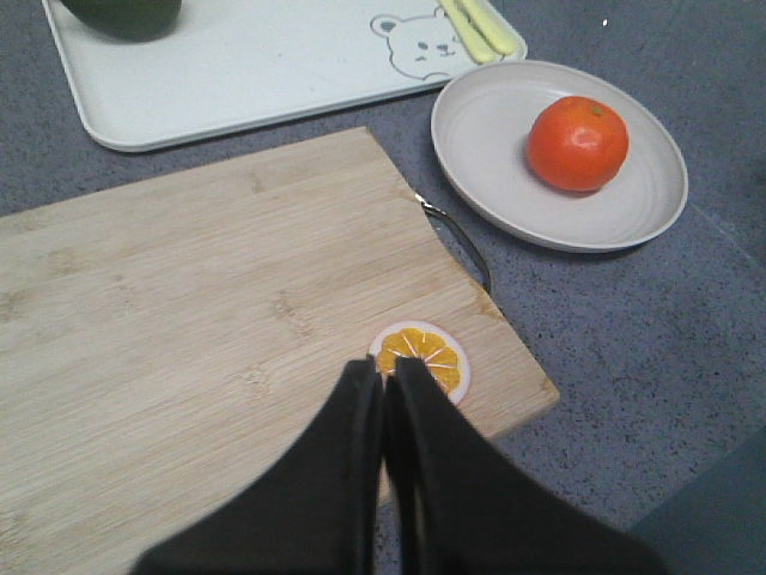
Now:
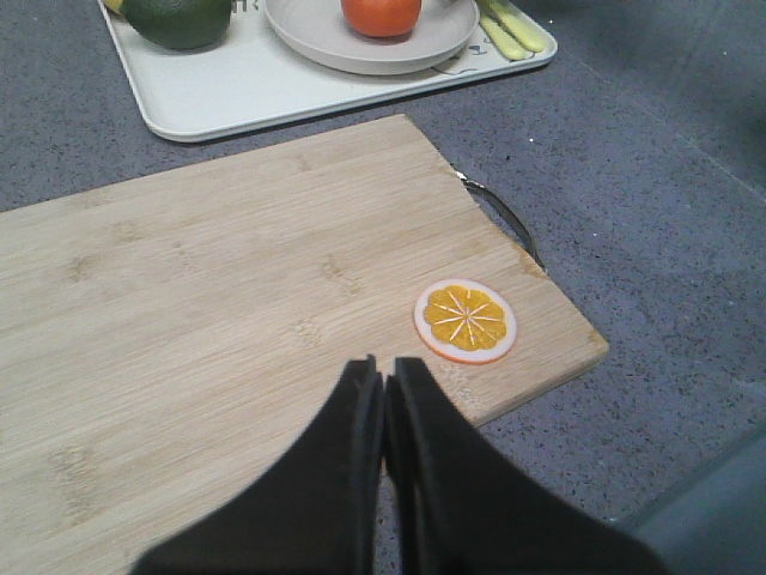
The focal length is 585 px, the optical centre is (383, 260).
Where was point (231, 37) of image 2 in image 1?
[182, 24]
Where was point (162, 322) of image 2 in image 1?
[100, 370]
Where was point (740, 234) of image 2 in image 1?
[694, 267]
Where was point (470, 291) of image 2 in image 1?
[426, 335]
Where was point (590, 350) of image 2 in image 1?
[542, 399]
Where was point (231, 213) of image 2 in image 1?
[178, 241]
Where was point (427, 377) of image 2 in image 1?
on the gripper
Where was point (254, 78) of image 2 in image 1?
[206, 75]
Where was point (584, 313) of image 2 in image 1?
[538, 353]
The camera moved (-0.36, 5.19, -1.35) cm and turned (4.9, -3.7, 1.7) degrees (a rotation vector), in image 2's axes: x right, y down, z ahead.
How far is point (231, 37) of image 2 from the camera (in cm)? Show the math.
Same point in image 1: (182, 24)
Lens distortion: small
With the camera's turn undone = (182, 24) rotated by (-4.9, 3.7, -1.7) degrees = (223, 89)
Shift in y = 89 - 37 = 52 px
Pixels from centre = 89 - 260 = -171 px
Depth = (focal length * move down - pixels from centre * move ahead) / shift = (585 * 5.19 - (-171) * (-1.35)) / 52 = (3036.15 - 230.85) / 52 = 2805.3 / 52 = 53.9 cm
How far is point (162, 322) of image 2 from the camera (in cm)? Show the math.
Same point in image 1: (100, 370)
Lens distortion: small
With the camera's turn undone = (100, 370) rotated by (-4.9, 3.7, -1.7) degrees = (144, 427)
Shift in y = 427 - 322 = 105 px
Pixels from centre = 427 - 260 = 167 px
Depth = (focal length * move down - pixels from centre * move ahead) / shift = (585 * 5.19 - 167 * (-1.35)) / 105 = (3036.15 - (-225.45)) / 105 = 3261.6 / 105 = 31.1 cm
